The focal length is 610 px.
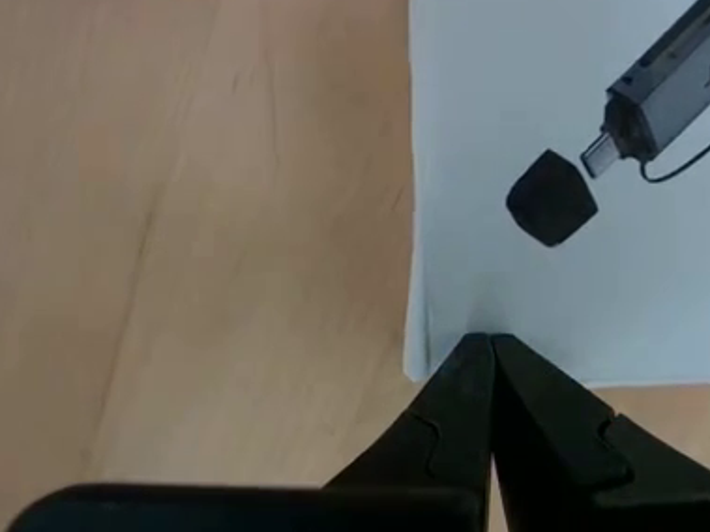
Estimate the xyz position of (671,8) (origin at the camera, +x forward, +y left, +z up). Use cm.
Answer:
(8.6, -4.8, 3.9)

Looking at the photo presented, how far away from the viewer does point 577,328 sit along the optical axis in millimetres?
104

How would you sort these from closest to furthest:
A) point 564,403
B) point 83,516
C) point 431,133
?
1. point 83,516
2. point 564,403
3. point 431,133

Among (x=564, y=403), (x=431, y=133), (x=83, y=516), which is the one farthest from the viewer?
(x=431, y=133)

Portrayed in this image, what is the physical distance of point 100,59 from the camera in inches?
3.98

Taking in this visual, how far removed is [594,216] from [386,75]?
4.1cm

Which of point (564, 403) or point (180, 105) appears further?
point (180, 105)

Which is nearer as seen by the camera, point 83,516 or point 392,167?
point 83,516

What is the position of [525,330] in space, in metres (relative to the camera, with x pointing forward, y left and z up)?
(0.104, -0.030, -0.011)

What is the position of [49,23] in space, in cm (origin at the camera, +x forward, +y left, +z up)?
(10.0, 4.8, 3.9)

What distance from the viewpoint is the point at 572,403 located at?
74mm

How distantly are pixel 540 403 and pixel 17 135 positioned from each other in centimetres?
9.3

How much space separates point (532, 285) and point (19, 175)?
8.9 cm

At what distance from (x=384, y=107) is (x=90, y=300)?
6.2 cm

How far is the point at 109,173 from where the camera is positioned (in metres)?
0.106

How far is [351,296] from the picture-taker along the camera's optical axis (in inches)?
4.32

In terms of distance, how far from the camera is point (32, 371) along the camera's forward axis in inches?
4.60

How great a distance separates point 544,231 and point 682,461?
0.047 m

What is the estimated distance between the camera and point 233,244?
0.108 meters

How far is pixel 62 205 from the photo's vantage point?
4.25 inches

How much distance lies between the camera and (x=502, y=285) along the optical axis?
10.2 centimetres

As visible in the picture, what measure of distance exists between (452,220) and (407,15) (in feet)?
0.110
